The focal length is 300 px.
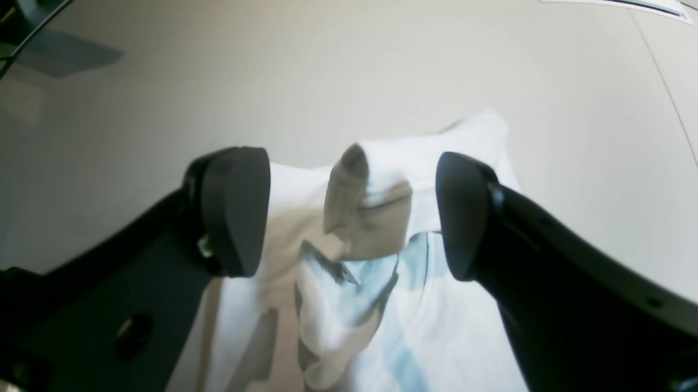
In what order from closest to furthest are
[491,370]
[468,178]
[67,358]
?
[67,358] → [468,178] → [491,370]

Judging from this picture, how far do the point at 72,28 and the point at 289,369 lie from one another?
2.017 feet

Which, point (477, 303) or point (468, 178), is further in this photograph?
point (477, 303)

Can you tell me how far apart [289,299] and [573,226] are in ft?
0.79

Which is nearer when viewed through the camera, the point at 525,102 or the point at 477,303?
the point at 477,303

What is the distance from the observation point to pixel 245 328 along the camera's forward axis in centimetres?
22.9

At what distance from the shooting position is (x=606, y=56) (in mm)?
337

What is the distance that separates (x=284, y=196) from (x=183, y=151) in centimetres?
13.4

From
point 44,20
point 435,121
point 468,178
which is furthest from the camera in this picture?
point 44,20

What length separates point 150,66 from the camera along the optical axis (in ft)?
1.31

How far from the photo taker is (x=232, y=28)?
1.401 ft

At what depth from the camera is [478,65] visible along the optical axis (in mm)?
348

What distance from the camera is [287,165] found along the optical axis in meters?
0.30

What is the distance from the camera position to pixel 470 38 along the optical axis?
0.37 metres

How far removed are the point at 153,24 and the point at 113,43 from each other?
63 millimetres

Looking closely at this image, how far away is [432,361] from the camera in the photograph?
206mm

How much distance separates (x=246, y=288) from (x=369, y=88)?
0.25m

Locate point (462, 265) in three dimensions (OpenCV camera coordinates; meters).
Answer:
(0.031, 0.019, 0.083)

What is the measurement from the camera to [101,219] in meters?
0.28

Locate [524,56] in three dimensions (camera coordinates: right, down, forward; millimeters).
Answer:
(205, -164, 349)

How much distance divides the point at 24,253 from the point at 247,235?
1.102 ft

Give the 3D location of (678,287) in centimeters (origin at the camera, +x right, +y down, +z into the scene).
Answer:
(24.5, 6.8, 21.8)

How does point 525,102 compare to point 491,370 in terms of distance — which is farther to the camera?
point 525,102
